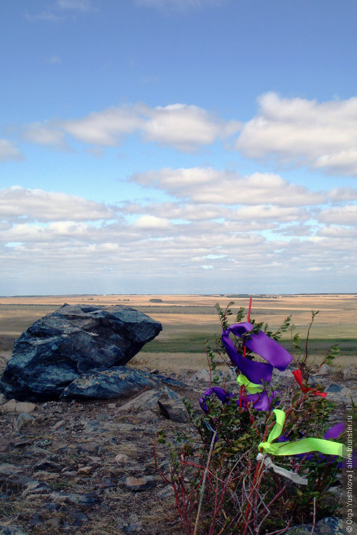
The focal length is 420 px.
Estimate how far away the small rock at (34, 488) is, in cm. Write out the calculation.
Edge pixels: (22, 493), (50, 488)
Real size: about 30.4 cm
Size in the image = sqrt((50 - 22)^2 + (493 - 488)^2) = 28 px
Depth = focal length * real size / size in the image = 420 * 30.4 / 28 = 456.0 cm
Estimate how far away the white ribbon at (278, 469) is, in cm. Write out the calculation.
Edge pixels: (256, 455), (306, 485)
Real size: about 33.4 cm
Size in the image = sqrt((306 - 256)^2 + (485 - 455)^2) = 58 px
Depth = focal length * real size / size in the image = 420 * 33.4 / 58 = 241.9 cm
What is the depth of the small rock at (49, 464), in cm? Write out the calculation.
Edge pixels: (33, 466), (61, 468)
Real size: about 33.1 cm
Size in the image = sqrt((61 - 33)^2 + (468 - 466)^2) = 28 px
Depth = focal length * real size / size in the image = 420 * 33.1 / 28 = 496.5 cm
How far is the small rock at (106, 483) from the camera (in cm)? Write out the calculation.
Edge pixels: (98, 486), (115, 482)
Real size: about 18.4 cm
Size in the image = sqrt((115 - 98)^2 + (486 - 482)^2) = 17 px
Depth = focal length * real size / size in the image = 420 * 18.4 / 17 = 454.6 cm
